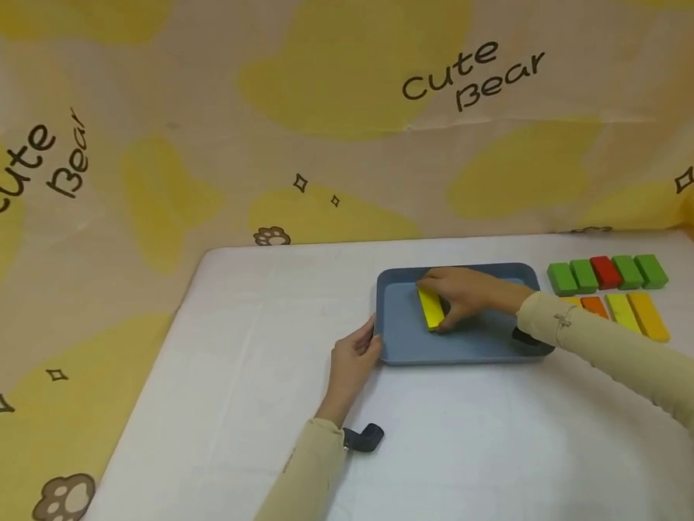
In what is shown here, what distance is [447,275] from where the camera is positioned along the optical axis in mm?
550

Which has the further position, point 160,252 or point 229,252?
point 229,252

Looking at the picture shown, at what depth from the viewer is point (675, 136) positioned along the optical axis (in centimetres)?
46.7

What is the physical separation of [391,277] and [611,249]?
396 millimetres

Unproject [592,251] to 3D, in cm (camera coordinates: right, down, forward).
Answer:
(43.8, -1.8, 60.5)

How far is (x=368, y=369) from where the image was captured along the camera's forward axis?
53.5 cm

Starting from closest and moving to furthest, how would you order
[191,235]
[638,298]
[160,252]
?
[638,298] → [160,252] → [191,235]

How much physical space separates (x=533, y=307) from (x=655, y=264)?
32.3 cm

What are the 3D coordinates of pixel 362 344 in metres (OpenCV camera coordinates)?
(0.024, 0.141, 0.559)

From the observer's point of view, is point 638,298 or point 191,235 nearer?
point 638,298

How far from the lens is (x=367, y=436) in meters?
0.500

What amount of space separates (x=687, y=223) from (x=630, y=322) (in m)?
0.246

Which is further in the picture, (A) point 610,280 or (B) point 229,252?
(B) point 229,252

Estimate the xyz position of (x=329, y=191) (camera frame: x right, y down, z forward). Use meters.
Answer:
(-0.030, -0.135, 0.653)

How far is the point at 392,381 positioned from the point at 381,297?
0.156 meters

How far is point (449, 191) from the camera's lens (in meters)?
0.618

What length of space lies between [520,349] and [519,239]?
9.56 inches

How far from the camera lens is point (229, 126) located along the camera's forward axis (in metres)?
0.554

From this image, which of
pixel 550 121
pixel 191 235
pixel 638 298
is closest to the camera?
pixel 550 121

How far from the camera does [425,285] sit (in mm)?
577

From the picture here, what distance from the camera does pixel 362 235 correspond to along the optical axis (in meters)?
0.751

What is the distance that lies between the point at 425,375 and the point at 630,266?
1.328ft

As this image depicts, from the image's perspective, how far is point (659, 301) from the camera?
1.784 ft
